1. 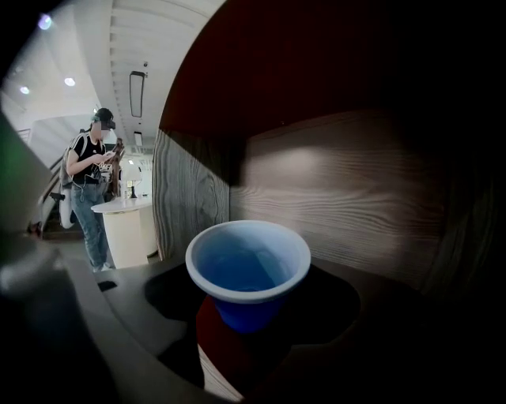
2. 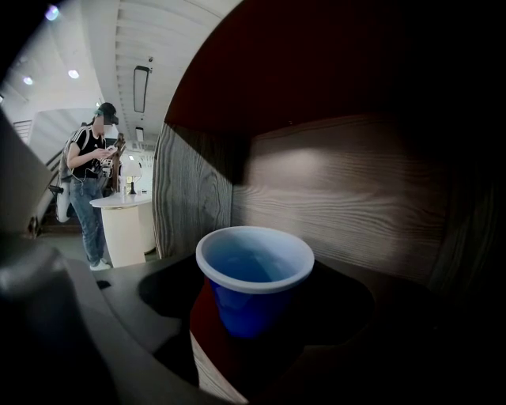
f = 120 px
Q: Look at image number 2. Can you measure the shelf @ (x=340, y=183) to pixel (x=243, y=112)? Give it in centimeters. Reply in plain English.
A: Approximately 13.5 centimeters.
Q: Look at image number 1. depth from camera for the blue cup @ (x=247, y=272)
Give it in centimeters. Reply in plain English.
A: Maybe 10.0 centimeters.
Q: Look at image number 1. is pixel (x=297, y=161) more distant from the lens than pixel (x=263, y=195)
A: no
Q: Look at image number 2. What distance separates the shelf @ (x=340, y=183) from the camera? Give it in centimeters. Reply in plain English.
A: Depth: 10.6 centimeters.
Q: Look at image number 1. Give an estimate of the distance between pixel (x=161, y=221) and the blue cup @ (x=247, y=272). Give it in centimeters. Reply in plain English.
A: 14.7 centimeters
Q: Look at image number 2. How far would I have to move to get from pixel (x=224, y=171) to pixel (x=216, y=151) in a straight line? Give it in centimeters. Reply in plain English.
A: Just about 4.1 centimeters.
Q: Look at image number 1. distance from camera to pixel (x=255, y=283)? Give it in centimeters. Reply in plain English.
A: Maybe 10.0 centimeters.
